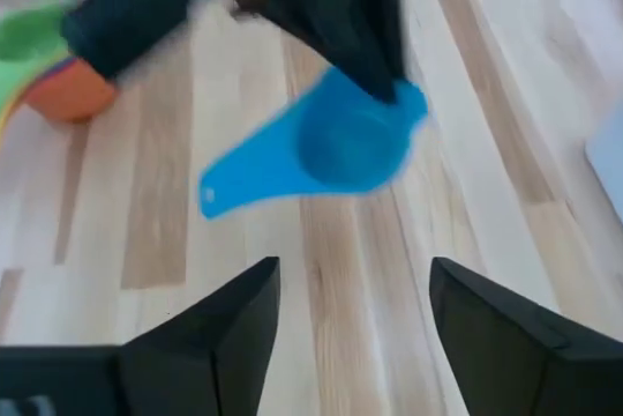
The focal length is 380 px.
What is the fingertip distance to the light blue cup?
About 3.1 inches.

